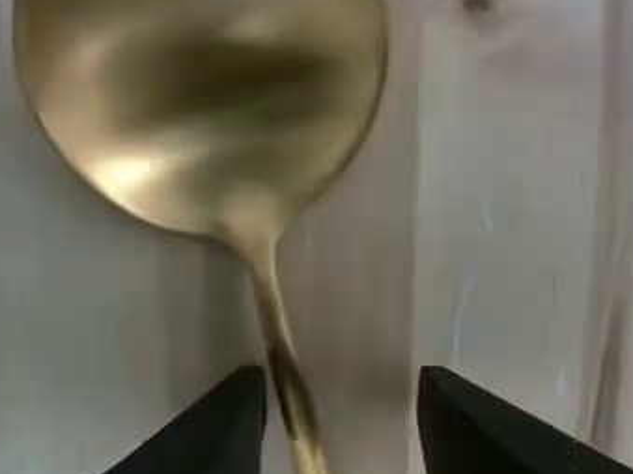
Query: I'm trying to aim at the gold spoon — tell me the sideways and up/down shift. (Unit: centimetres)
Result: Left: 2.3 cm; up: 5.5 cm.
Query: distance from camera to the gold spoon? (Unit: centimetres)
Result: 8.2 cm.
